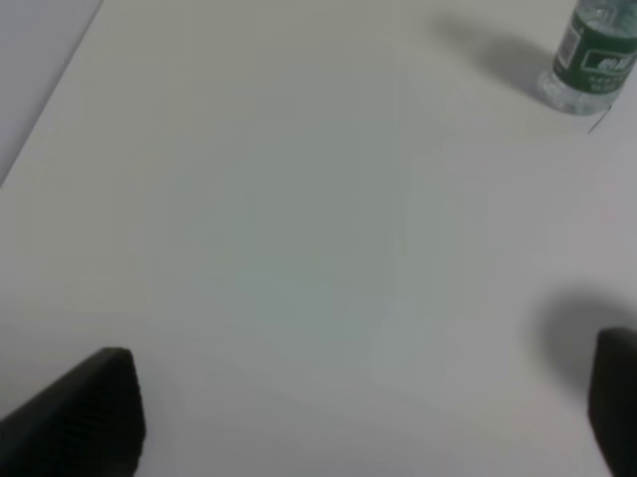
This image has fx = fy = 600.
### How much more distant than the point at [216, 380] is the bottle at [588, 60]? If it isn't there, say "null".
9.4 cm

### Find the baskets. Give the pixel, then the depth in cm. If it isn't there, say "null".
null

